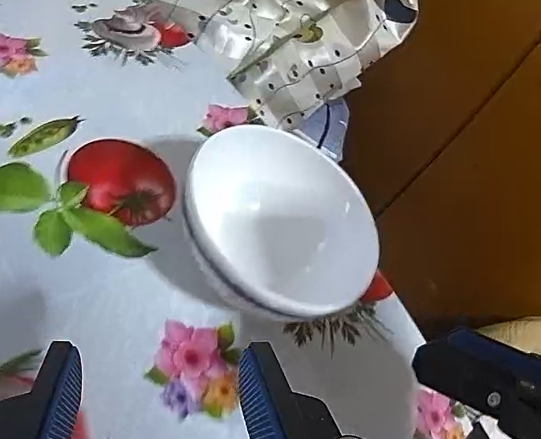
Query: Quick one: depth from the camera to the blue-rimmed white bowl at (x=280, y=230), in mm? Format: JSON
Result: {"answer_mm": 298}
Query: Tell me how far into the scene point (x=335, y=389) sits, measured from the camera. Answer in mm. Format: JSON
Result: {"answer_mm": 277}
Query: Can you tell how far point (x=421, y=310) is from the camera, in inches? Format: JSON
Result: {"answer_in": 42.6}
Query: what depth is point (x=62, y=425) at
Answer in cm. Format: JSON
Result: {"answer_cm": 8.9}
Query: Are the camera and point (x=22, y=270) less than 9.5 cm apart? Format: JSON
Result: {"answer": false}
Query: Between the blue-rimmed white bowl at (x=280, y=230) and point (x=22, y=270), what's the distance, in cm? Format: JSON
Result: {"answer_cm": 15.0}
